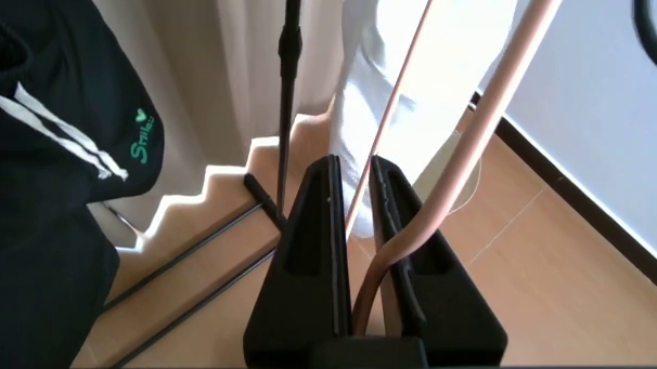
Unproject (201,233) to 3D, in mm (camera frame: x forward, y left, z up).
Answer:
(1179, 428, -164)

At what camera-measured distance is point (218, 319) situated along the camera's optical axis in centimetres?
106.9

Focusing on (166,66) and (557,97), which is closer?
(166,66)

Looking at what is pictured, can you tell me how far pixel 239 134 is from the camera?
112.1cm

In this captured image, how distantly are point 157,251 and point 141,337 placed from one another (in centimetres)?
25.7

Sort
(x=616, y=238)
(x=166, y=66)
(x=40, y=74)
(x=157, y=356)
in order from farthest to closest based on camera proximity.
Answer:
(x=616, y=238)
(x=157, y=356)
(x=166, y=66)
(x=40, y=74)

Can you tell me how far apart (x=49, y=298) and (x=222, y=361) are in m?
0.768

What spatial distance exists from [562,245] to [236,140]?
49.93 inches

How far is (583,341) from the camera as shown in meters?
1.179

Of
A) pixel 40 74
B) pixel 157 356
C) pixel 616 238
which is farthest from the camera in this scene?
pixel 616 238

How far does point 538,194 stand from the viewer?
1.431 metres

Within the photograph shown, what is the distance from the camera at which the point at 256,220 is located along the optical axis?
4.031 feet

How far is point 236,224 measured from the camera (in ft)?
3.978

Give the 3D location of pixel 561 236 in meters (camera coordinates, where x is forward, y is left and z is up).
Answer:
(1.353, -0.905, -0.202)

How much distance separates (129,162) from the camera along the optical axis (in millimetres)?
541

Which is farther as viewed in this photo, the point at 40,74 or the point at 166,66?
the point at 166,66

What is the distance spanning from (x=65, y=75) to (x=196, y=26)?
401 millimetres

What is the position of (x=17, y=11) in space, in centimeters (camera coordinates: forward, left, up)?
(30.7, 27.3, 15.3)

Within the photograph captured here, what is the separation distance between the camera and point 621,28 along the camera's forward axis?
973mm

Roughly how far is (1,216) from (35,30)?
0.180 metres

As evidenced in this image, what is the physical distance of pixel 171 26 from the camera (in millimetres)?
671

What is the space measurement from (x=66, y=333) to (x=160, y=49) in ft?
1.758

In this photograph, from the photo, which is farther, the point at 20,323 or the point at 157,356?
the point at 157,356
